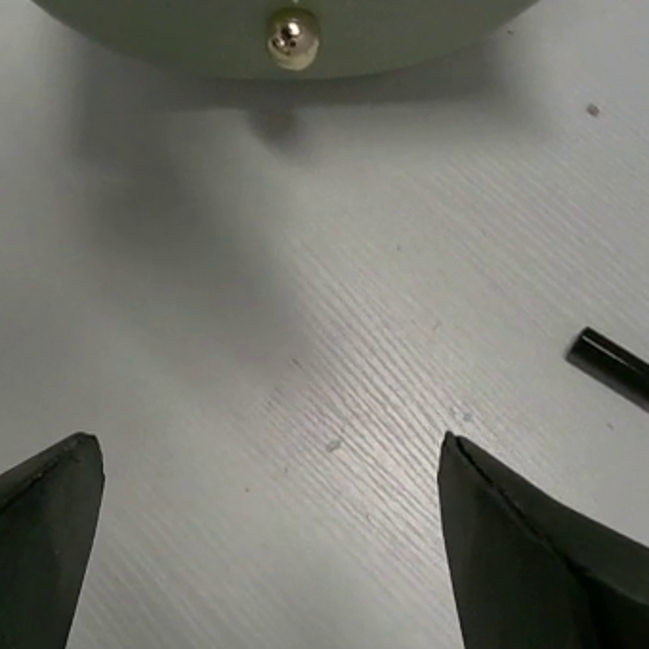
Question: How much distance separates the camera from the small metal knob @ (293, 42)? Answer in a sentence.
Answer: It's 0.288 metres away.

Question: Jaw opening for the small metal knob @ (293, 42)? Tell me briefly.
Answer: 0.020 metres or so.

